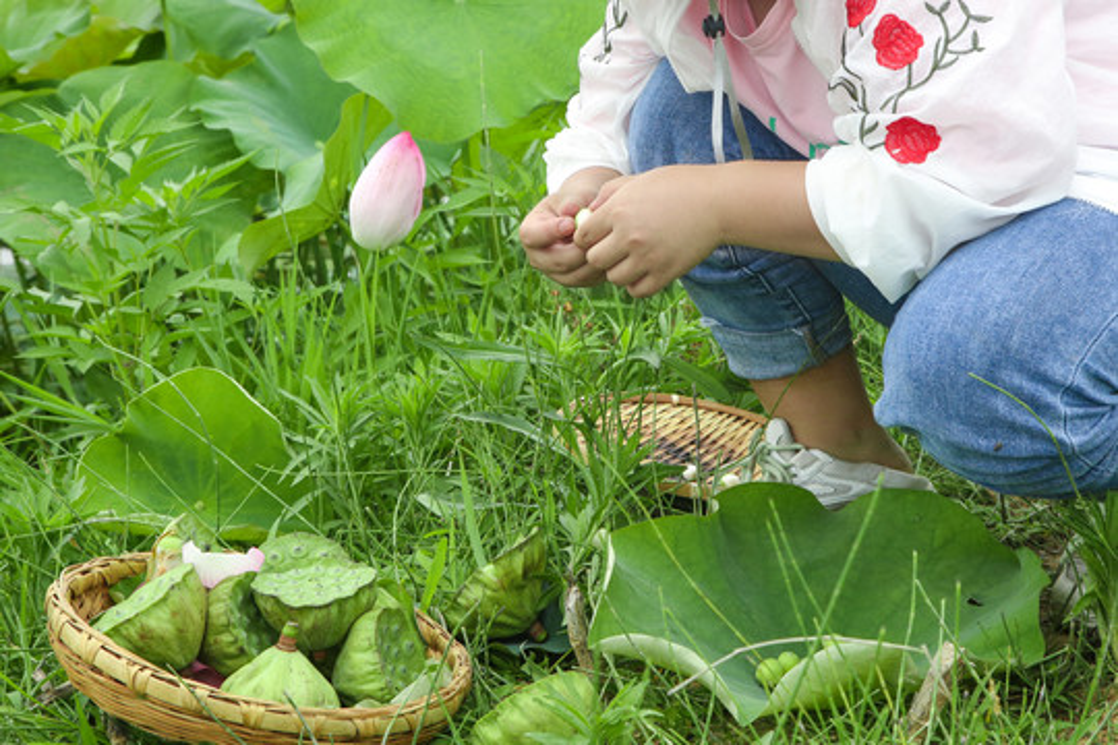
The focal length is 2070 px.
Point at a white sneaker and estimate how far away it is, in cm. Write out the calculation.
Location: (822, 470)
Edge pixels: (754, 452), (934, 489)
Size in the image = √((934 - 754)² + (489 - 452)²) = 184 px
Actual size ≈ 18.2 cm
Depth = focal length · actual size / size in the image = 2070 · 18.2 / 184 = 204.8 cm
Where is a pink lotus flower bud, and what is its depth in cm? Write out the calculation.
Location: (388, 193)
Edge pixels: (367, 247), (410, 135)
Size in the image = √((410 - 367)² + (247 - 135)²) = 120 px
Actual size ≈ 12.0 cm
Depth = focal length · actual size / size in the image = 2070 · 12.0 / 120 = 207.0 cm
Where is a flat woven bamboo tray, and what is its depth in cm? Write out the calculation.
Location: (688, 437)
Edge pixels: (603, 416), (748, 454)
Size in the image = √((748 - 603)² + (454 - 416)²) = 150 px
Actual size ≈ 16.0 cm
Depth = focal length · actual size / size in the image = 2070 · 16.0 / 150 = 220.8 cm
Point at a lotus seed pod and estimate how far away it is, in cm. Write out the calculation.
Location: (315, 601)
Edge pixels: (257, 605), (373, 594)
Size in the image = √((373 - 257)² + (605 - 594)²) = 117 px
Actual size ≈ 9.7 cm
Depth = focal length · actual size / size in the image = 2070 · 9.7 / 117 = 171.6 cm
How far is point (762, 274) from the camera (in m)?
2.00
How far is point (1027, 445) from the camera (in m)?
1.74
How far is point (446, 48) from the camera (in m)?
2.61
